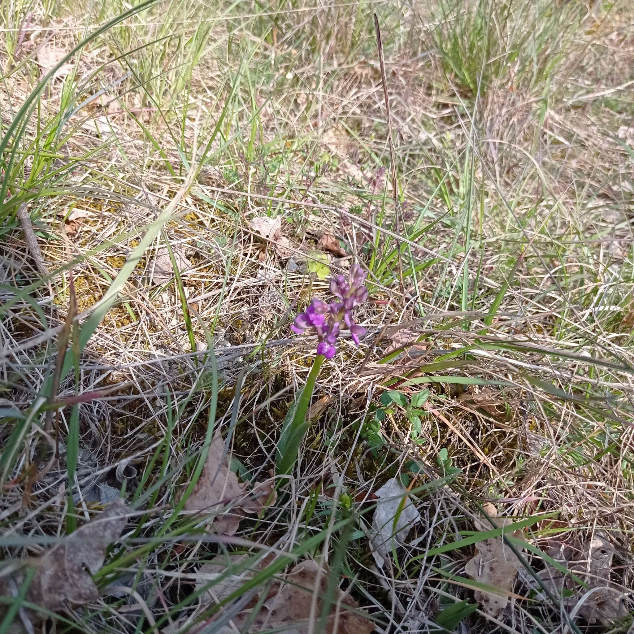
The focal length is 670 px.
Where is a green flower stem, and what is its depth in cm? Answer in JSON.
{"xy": [297, 423], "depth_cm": 31.0}
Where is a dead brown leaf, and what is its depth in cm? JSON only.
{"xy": [494, 566], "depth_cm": 33.0}
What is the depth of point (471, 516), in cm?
32.7
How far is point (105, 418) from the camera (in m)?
0.334
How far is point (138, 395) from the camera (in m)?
0.334
